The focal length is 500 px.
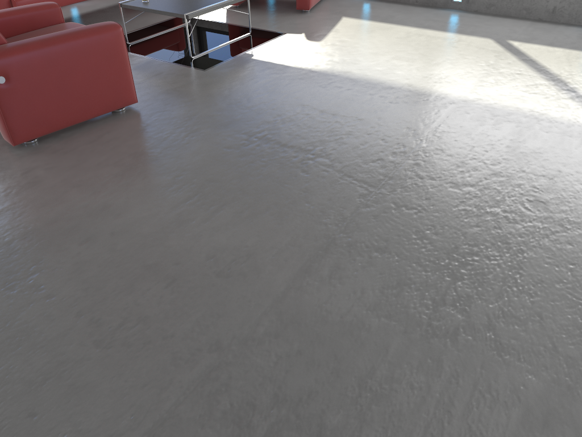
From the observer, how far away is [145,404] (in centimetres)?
191

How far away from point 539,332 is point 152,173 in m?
2.40

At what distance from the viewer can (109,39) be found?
3.73m

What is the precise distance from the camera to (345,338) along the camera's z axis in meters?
2.15

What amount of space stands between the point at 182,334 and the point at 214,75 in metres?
3.13

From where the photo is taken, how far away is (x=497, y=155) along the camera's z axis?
3.41m

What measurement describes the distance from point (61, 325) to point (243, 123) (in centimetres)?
214

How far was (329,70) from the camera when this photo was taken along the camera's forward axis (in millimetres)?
4766

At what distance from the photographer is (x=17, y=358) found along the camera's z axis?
2092 mm

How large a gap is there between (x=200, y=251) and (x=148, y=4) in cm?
365

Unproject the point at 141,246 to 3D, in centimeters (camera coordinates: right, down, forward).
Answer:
(-79, 15, 268)

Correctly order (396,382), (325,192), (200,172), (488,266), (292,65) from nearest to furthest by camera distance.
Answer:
(396,382) → (488,266) → (325,192) → (200,172) → (292,65)

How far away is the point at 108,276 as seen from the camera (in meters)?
2.49

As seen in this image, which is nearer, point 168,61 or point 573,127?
point 573,127

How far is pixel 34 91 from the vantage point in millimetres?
3480

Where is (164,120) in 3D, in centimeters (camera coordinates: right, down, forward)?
(-99, -77, 394)

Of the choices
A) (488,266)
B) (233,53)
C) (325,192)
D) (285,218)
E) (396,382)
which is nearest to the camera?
(396,382)

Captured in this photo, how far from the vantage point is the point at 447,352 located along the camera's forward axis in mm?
2085

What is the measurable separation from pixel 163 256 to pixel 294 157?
1229 mm

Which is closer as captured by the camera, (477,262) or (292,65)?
(477,262)

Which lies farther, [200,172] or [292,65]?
[292,65]

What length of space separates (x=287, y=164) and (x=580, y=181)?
1.84 meters

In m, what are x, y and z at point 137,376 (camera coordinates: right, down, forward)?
(-0.61, 0.63, 2.01)
